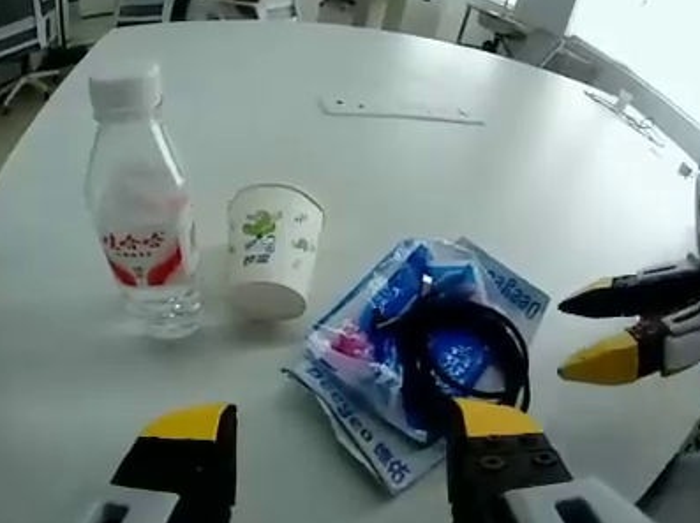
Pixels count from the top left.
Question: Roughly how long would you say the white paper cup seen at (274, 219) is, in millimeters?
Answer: approx. 93 millimetres

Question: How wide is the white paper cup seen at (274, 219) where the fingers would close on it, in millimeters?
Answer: approx. 57 millimetres

